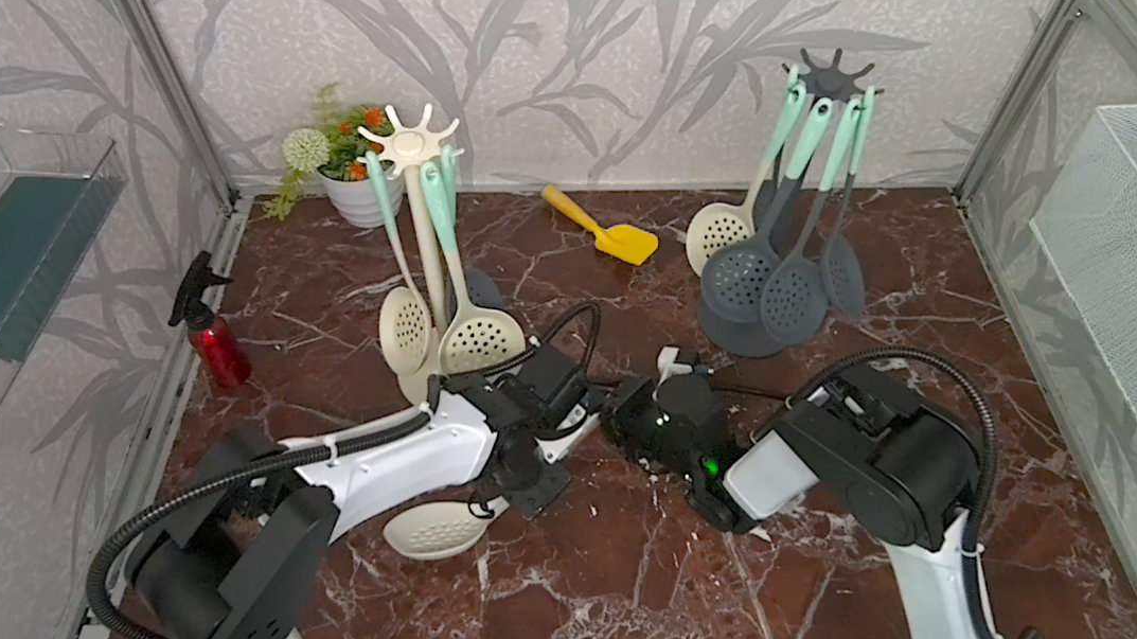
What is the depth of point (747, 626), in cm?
82.5
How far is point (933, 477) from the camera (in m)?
0.55
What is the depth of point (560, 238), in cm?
117.1
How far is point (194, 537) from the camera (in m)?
0.47
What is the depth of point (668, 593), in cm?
84.4
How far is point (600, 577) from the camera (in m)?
0.86
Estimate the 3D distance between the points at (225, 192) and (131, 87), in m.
0.25
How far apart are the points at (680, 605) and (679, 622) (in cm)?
1.7
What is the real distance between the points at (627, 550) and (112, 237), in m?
0.74
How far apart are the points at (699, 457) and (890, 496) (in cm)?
27.4
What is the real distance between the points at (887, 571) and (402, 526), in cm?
53.9
